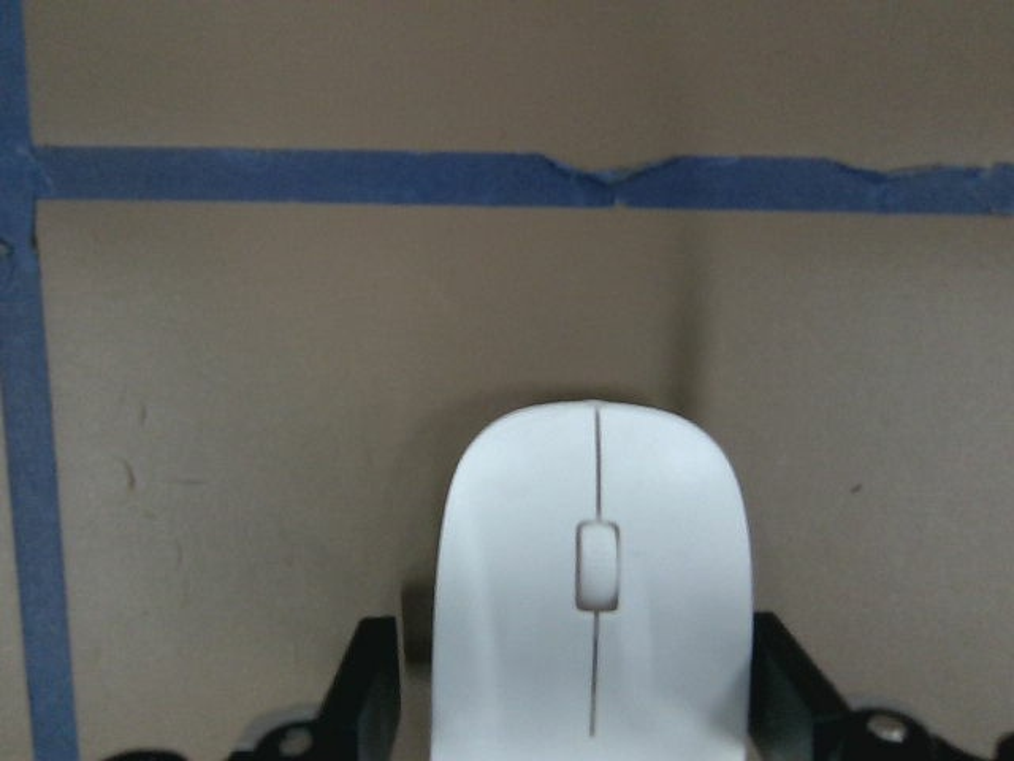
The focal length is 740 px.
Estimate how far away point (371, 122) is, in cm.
14.1
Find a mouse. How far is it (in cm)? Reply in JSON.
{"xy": [593, 603], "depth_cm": 13.2}
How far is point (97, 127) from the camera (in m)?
0.141
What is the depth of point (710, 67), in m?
0.140
